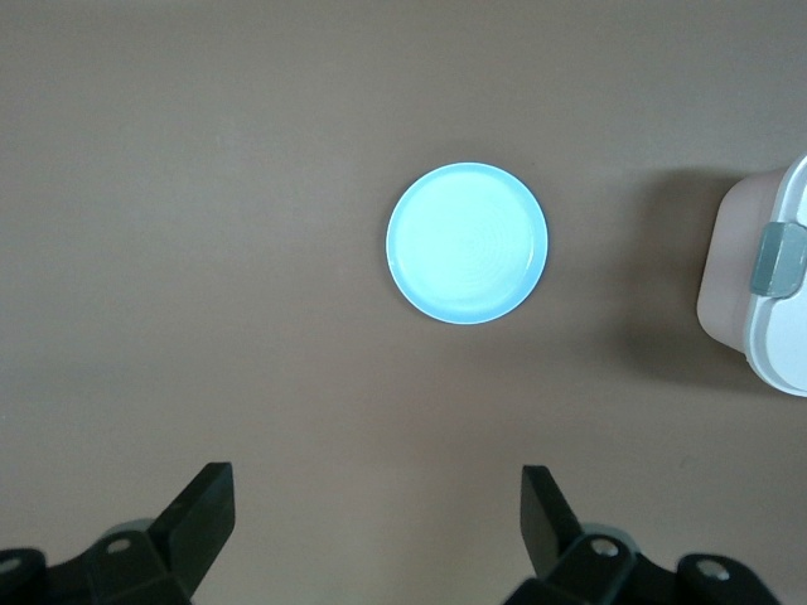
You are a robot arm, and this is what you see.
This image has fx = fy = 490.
Operator: I'd like to know the width of the blue plate. Tell me briefly.
Robot: 18.8 centimetres wide.
Operator: Need depth of the blue plate from the camera. Tell me briefly.
Robot: Looks like 58.1 centimetres.
